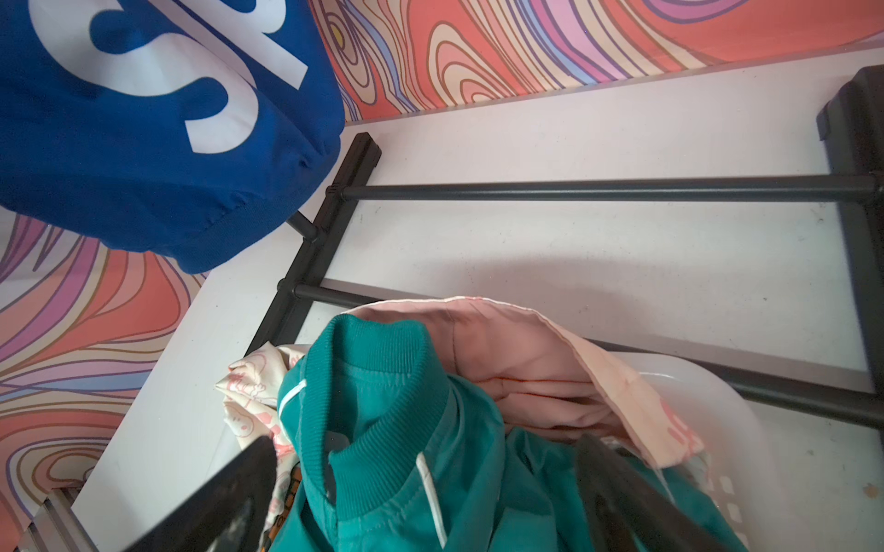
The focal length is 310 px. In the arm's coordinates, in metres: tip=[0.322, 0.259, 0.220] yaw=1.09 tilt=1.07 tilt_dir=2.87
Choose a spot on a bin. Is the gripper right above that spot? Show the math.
Bin: pixel (707, 397)
Going straight down, the gripper lands at: (481, 465)
Gap right in the picture: about 0.113 m
Gap up in the picture: about 0.028 m
Picture right, in the arm's axes = (cos(yaw), sin(yaw)) = (cos(1.09), sin(1.09)) = (0.462, 0.887)
Picture up, in the arm's axes = (-sin(yaw), cos(yaw)) = (-0.887, 0.462)
Move = gap right * picture right + gap up * picture up = 0.113 * (0.462, 0.887) + 0.028 * (-0.887, 0.462) = (0.027, 0.113) m
Goal = tip + move = (0.322, 0.259) + (0.027, 0.113) = (0.349, 0.372) m
Length of the move = sqrt(0.027^2 + 0.113^2) = 0.116 m
Lined up (within 0.02 m)? 0.116 >= 0.02, so no
